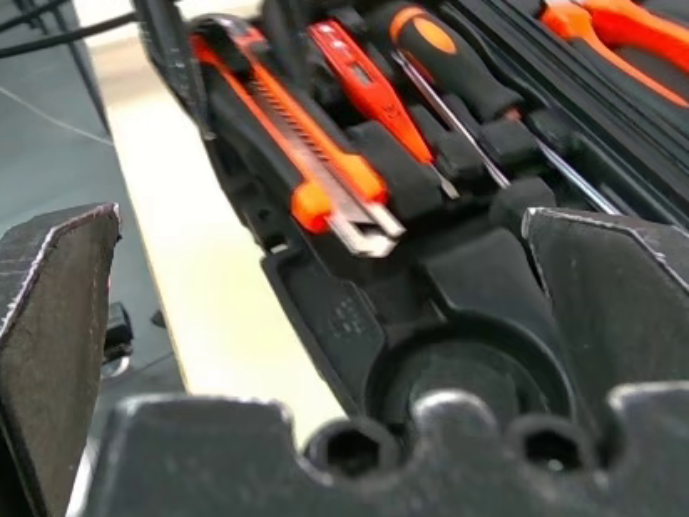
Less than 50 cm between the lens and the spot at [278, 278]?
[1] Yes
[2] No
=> [1] Yes
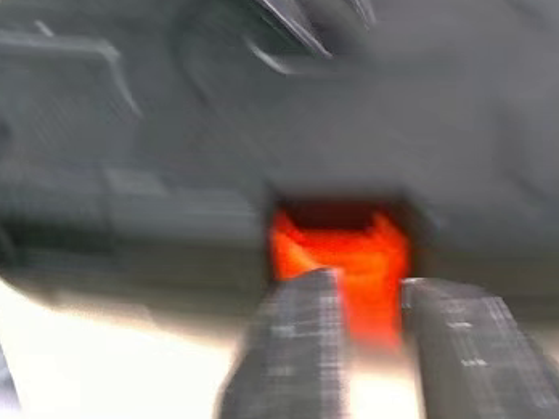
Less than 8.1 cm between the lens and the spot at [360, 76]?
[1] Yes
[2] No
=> [2] No
